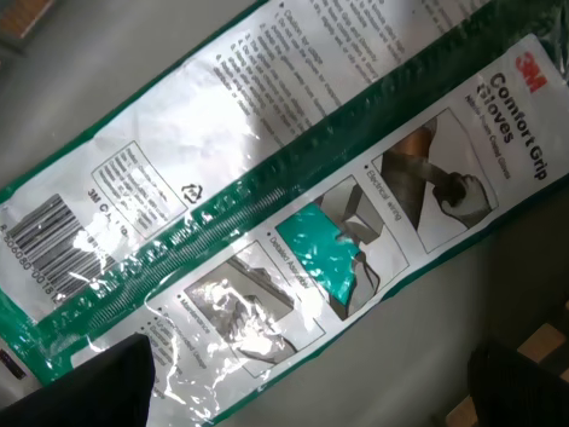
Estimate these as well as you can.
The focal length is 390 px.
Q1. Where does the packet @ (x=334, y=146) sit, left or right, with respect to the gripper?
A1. right

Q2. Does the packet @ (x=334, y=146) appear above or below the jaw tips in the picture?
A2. above

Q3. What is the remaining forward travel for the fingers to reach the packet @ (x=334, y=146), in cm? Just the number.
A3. 8.7

